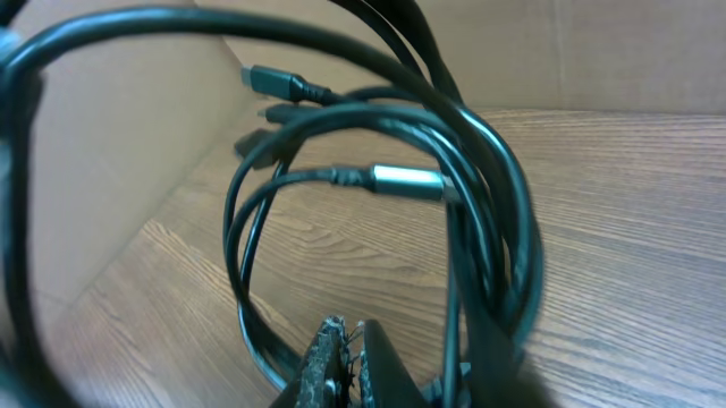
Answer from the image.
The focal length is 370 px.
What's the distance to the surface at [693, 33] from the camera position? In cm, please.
Somewhere near 31.5 centimetres.
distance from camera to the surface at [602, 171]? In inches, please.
Approximately 14.7 inches.
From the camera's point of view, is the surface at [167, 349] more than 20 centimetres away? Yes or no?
Yes
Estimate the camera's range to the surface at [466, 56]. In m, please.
About 0.466 metres from the camera.
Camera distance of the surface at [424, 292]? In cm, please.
Approximately 38.7 centimetres.
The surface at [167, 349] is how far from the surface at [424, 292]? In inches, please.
Somewhere around 15.3 inches.
